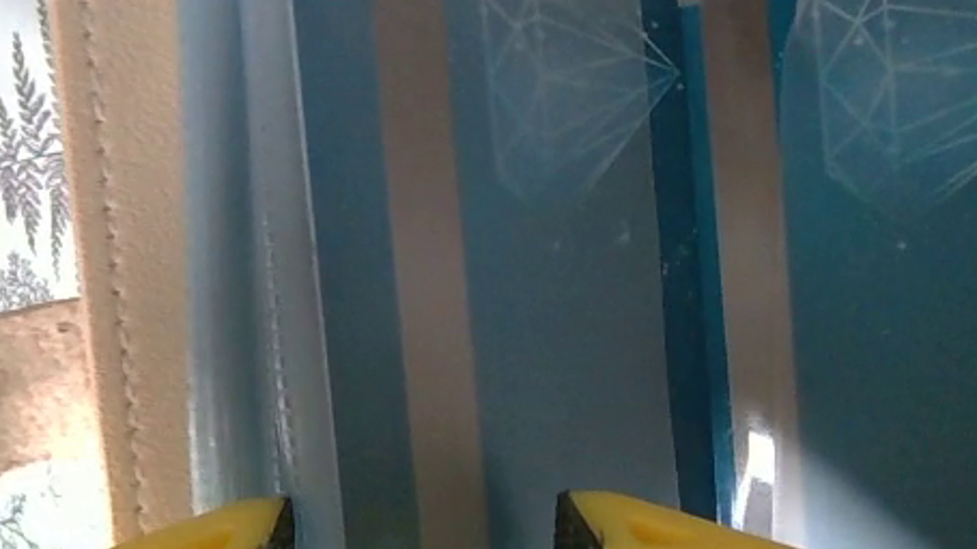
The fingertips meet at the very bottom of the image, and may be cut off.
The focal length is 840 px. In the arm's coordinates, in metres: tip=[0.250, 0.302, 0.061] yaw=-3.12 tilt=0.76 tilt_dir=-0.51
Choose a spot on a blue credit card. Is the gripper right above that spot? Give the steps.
Blue credit card: at (478, 302)
Going straight down, the gripper lands at: (434, 530)
Error right in the image: about 0.001 m
Error up in the image: about 0.024 m
Image right, in the arm's axes = (cos(yaw), sin(yaw)) = (cos(-3.12), sin(-3.12)) = (-1.000, -0.022)
Image up, in the arm's axes = (-sin(yaw), cos(yaw)) = (0.022, -1.000)
Move = error right * image right + error up * image up = 0.001 * (-1.000, -0.022) + 0.024 * (0.022, -1.000) = (0.000, -0.024) m
Goal = tip + move = (0.250, 0.302) + (0.000, -0.024) = (0.250, 0.278) m
Length of the move = sqrt(0.000^2 + (-0.024)^2) = 0.024 m
Lined up (within 0.02 m)? 0.024 >= 0.02, so no
